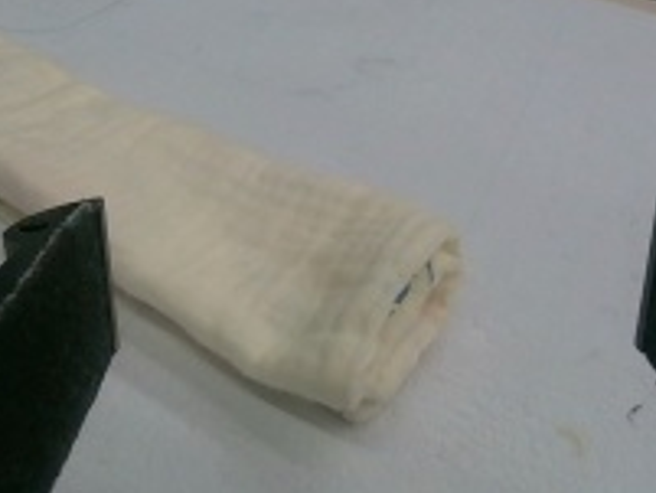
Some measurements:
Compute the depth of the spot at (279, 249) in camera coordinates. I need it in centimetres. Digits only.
21.4
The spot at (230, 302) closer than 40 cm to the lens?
Yes.
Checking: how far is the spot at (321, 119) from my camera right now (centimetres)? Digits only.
29.5
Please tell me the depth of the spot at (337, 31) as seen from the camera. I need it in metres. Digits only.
0.353
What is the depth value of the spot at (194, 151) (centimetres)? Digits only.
23.6
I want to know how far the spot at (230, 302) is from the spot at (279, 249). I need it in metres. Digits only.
0.027
